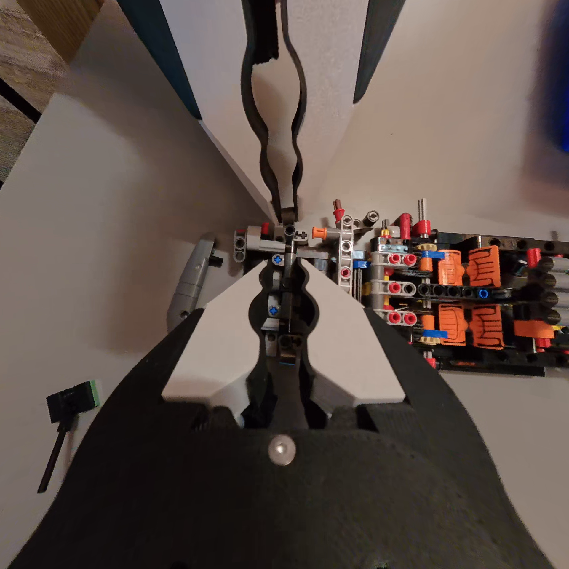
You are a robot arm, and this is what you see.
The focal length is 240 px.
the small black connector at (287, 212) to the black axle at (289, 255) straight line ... 1.0 in
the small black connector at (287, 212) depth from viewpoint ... 5.5 in
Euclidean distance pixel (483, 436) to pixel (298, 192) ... 7.3 in
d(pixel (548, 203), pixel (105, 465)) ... 11.1 in
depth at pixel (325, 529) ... 1.6 in
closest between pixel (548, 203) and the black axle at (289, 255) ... the black axle at (289, 255)
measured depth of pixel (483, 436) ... 5.8 in
